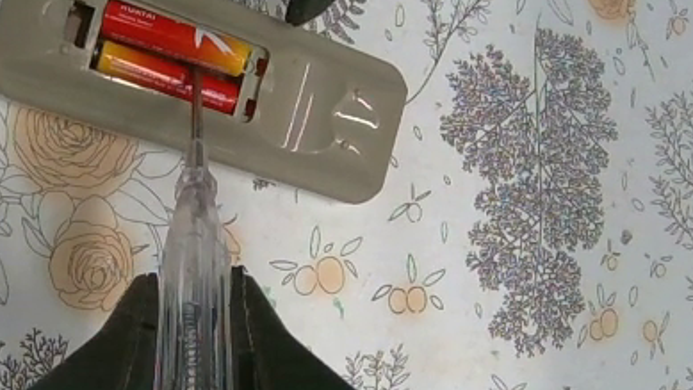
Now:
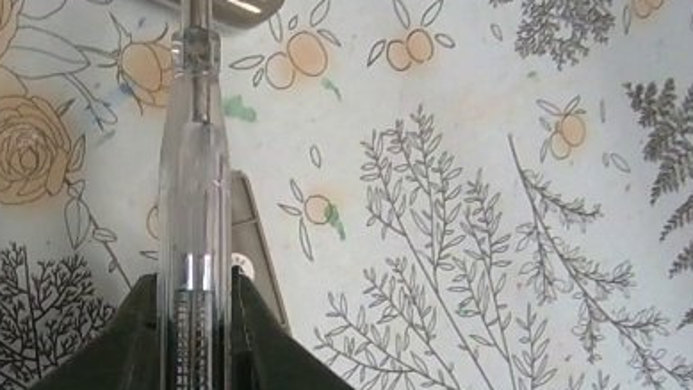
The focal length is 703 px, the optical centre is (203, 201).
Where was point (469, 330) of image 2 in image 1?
out of view
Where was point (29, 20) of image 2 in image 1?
[140, 176]
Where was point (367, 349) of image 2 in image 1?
out of view
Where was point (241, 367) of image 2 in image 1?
on the gripper
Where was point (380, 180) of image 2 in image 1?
out of view
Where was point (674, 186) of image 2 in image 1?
out of view
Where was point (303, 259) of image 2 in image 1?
out of view
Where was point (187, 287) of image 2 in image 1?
moved
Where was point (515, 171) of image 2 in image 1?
out of view
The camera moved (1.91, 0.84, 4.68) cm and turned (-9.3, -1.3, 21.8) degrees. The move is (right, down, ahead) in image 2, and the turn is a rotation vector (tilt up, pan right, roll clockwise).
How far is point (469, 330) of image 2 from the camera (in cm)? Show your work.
Same point in image 1: out of view, so can't triangulate
Depth ≈ 20.7 cm
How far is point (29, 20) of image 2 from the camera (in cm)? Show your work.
Same point in image 1: (140, 176)
Lens distortion: small
Without the rotation = (140, 176) rotated by (9.3, 1.3, -21.8) degrees = (128, 86)
Disparity in x = 128 − 29 = 99 px
Pixels from centre = 128 − 203 = -75 px
Depth = (focal length × move right − pixels from centre × move ahead) ÷ disparity = (703 × 1.91 − (-75) × 4.68) ÷ 99 = (1342.73 − (-351)) ÷ 99 = 1693.73 ÷ 99 = 17.1 cm
